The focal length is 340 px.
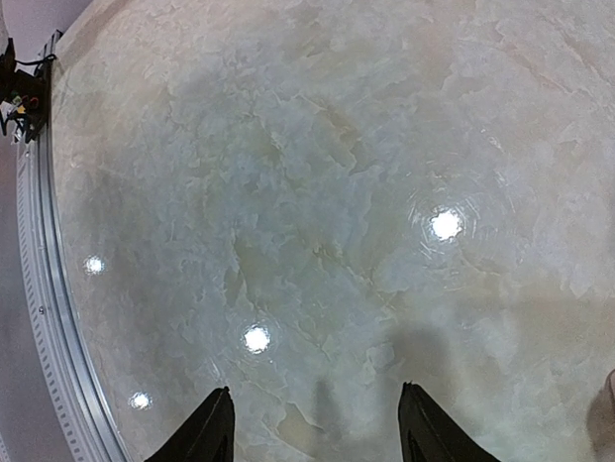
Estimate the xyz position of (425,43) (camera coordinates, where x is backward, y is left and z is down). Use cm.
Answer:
(-21.3, -8.7, -13.9)

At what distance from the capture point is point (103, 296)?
286 mm

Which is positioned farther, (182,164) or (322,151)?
(182,164)

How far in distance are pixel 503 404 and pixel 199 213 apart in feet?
0.825

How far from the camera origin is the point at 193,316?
0.243 m

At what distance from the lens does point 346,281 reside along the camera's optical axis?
206mm

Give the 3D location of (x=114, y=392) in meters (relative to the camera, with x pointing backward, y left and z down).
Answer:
(-0.264, 0.187, 0.155)

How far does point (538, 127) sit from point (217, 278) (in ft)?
0.808

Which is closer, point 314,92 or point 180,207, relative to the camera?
point 314,92

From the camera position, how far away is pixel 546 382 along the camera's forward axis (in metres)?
0.151

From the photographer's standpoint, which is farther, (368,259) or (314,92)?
(314,92)

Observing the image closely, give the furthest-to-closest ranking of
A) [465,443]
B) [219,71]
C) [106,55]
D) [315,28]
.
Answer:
[106,55] → [219,71] → [315,28] → [465,443]

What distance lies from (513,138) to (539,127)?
22 millimetres

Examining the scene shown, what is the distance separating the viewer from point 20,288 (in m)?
0.363

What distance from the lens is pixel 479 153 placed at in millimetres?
189

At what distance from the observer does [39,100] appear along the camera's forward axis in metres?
0.416

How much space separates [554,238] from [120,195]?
1.179 feet

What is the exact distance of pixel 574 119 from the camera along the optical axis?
167 millimetres

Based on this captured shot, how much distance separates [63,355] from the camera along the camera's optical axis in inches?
11.86

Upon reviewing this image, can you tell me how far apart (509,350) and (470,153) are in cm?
12.2

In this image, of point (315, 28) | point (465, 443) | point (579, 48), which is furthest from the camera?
point (315, 28)

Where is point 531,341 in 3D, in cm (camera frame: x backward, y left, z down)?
(-16.0, -13.0, 6.4)

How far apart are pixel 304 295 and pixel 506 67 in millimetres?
211
